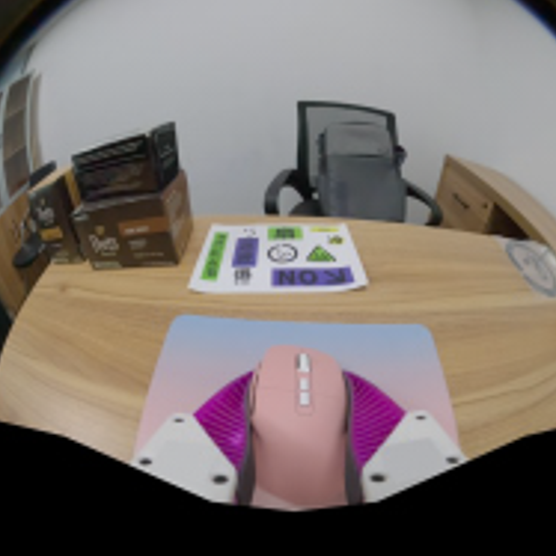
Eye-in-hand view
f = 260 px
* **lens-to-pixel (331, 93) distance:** 109.2 cm.
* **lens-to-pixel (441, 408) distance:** 17.0 cm.
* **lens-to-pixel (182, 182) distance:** 31.4 cm.
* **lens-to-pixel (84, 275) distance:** 30.7 cm.
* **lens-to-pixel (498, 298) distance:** 26.5 cm.
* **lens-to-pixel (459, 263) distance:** 32.4 cm.
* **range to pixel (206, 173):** 143.3 cm.
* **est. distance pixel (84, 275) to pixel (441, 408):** 46.6 cm.
